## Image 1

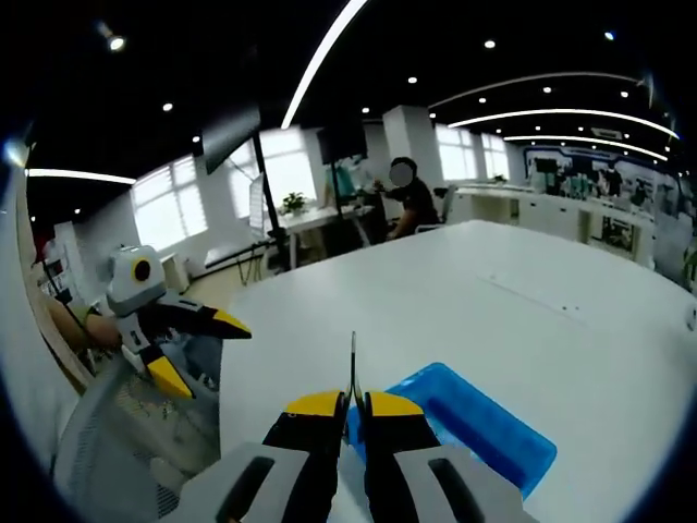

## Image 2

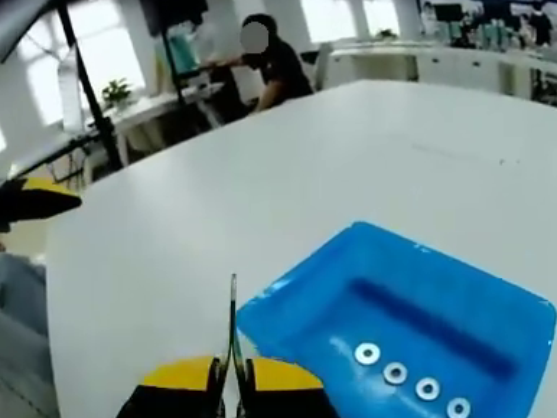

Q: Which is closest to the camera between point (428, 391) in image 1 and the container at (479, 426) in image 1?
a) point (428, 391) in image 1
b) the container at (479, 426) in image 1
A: b)
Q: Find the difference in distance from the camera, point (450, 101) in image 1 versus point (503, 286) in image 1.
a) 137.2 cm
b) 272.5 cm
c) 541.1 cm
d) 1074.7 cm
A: b)
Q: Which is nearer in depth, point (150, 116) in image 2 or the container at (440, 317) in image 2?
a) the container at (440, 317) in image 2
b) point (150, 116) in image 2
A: a)
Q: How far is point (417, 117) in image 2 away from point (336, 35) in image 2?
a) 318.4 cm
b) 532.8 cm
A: b)
